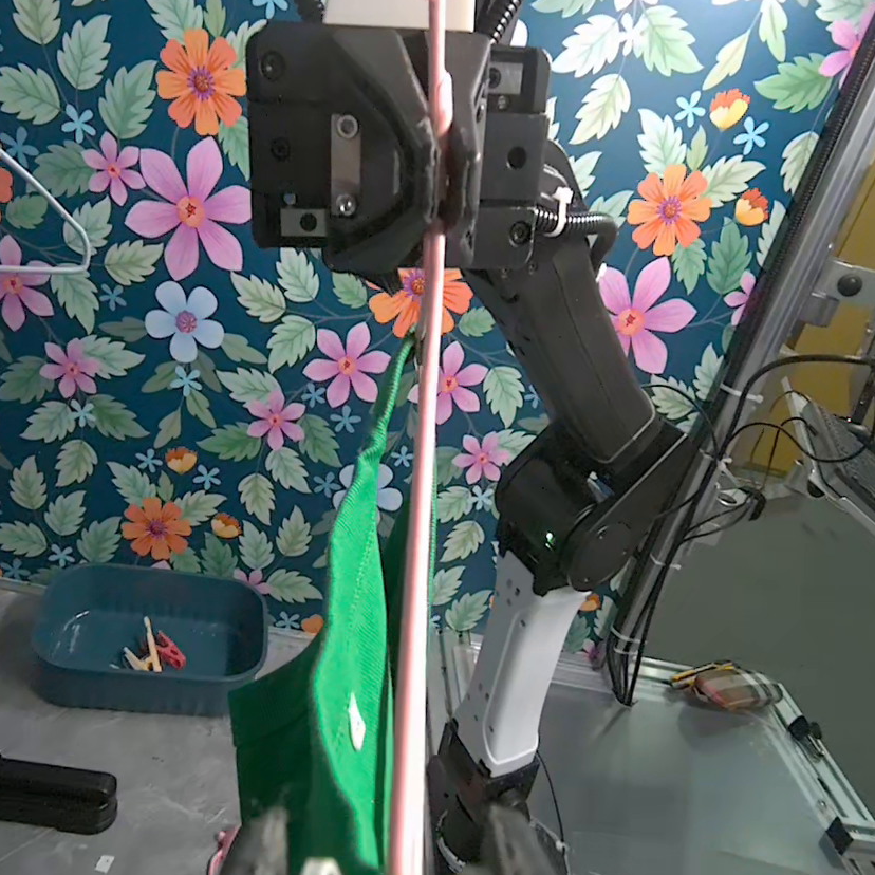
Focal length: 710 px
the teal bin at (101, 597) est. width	0.171 m.
